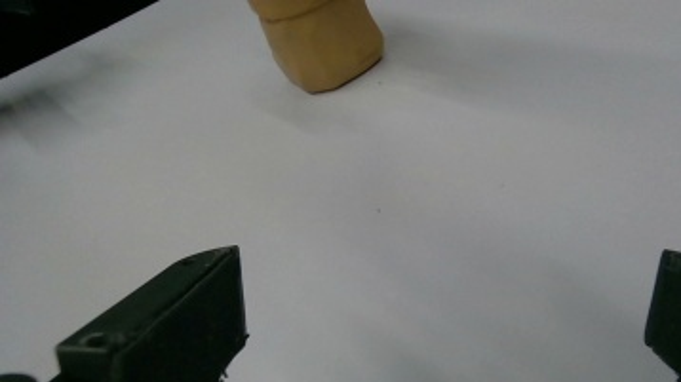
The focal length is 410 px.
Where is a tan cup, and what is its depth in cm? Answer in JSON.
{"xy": [324, 33], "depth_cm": 27.8}
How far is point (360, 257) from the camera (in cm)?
20.3
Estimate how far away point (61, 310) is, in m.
0.226
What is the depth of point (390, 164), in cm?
24.2
